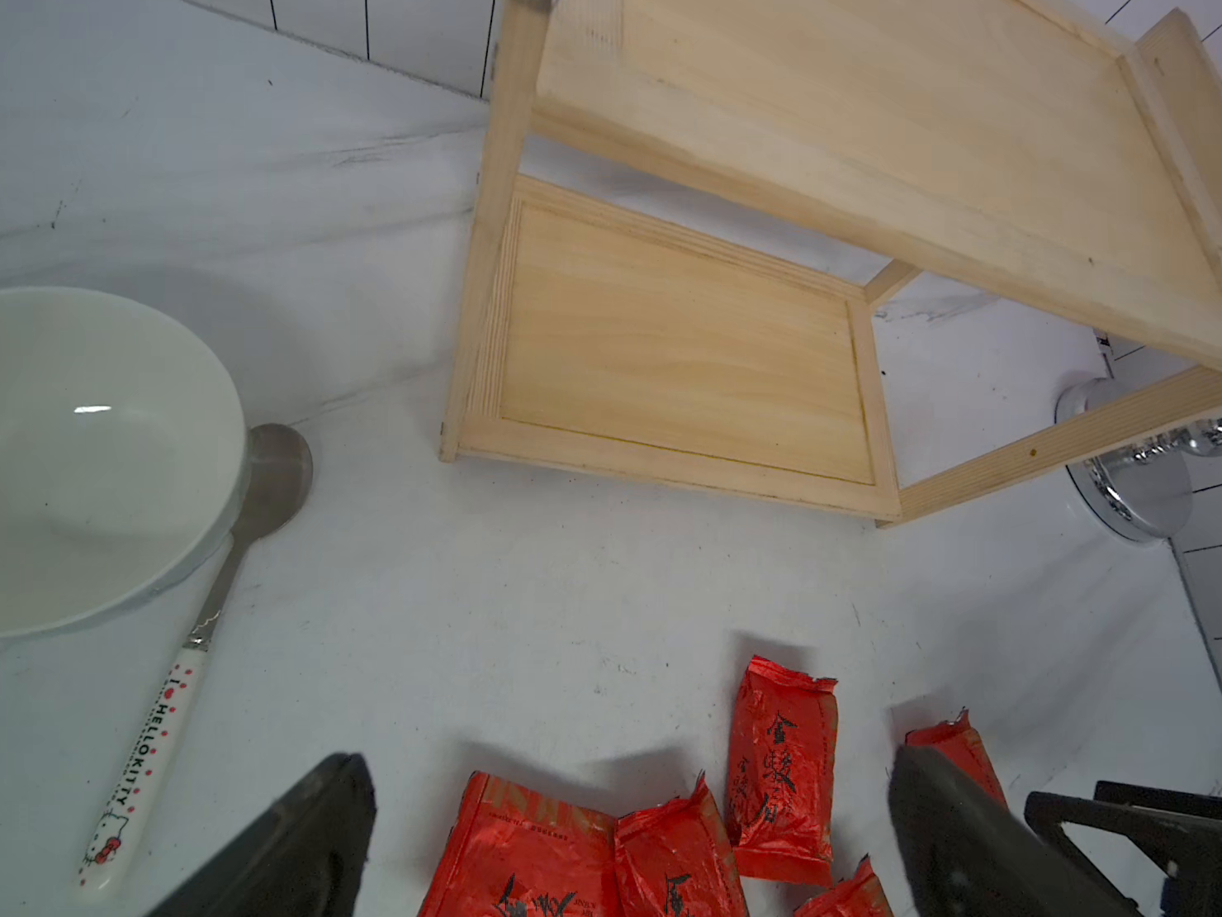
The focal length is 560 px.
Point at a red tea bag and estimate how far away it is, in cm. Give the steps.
Position in the image: (684, 907)
Edge pixels: (616, 873), (735, 862)
Span in pixels = sqrt((735 - 616)**2 + (873 - 862)**2) = 120 px
Real span ~ 5.5 cm
Depth = focal length * real span / span in pixels = 560 * 5.5 / 120 = 25.7 cm
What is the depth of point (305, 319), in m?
0.30
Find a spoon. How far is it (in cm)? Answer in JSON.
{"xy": [277, 449], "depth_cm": 25.1}
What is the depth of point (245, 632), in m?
0.24
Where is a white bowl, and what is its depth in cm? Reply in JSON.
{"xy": [23, 436], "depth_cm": 22.6}
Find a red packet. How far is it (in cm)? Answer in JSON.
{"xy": [783, 718], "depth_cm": 28.8}
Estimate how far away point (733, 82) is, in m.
0.14
